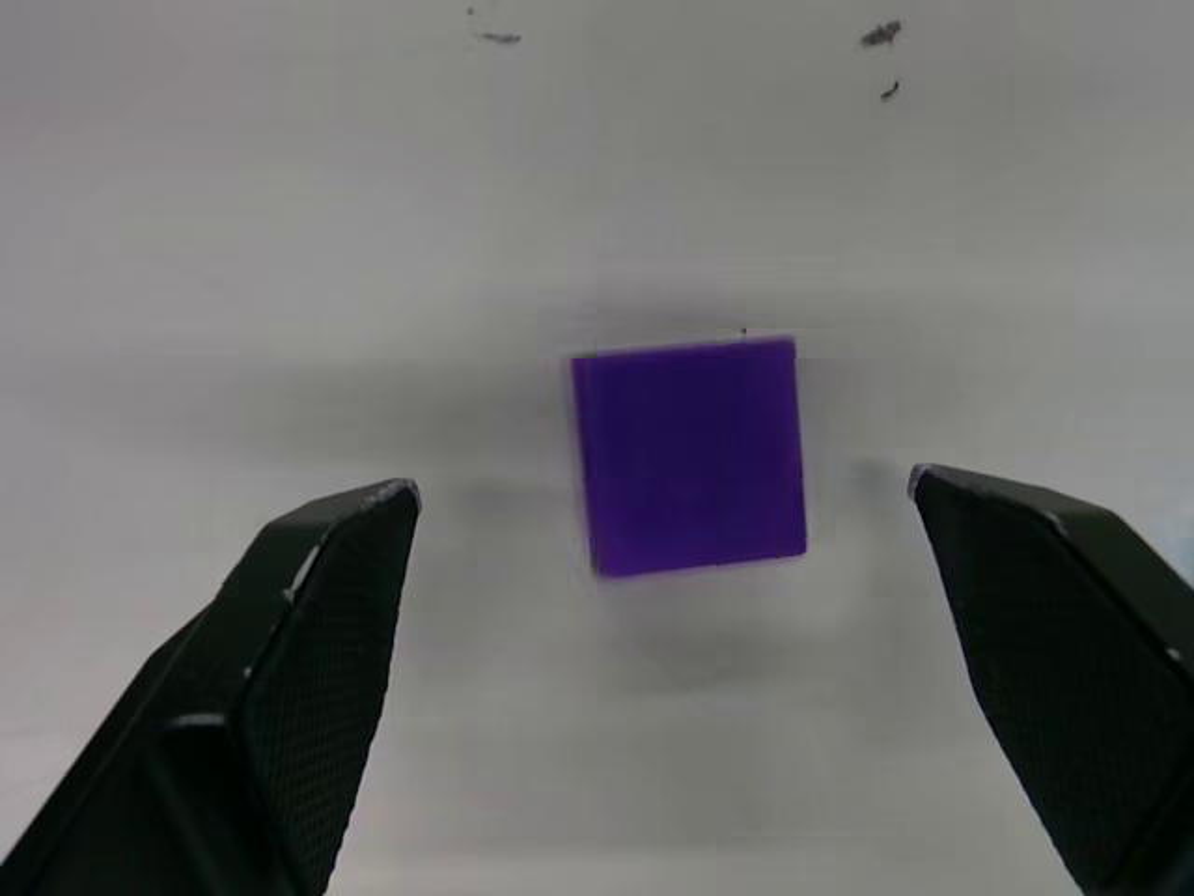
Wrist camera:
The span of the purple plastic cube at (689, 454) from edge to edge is 3.2 centimeters.
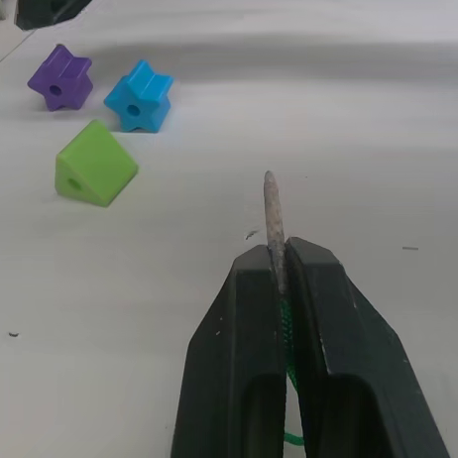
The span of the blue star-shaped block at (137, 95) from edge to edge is 3.2 centimeters.
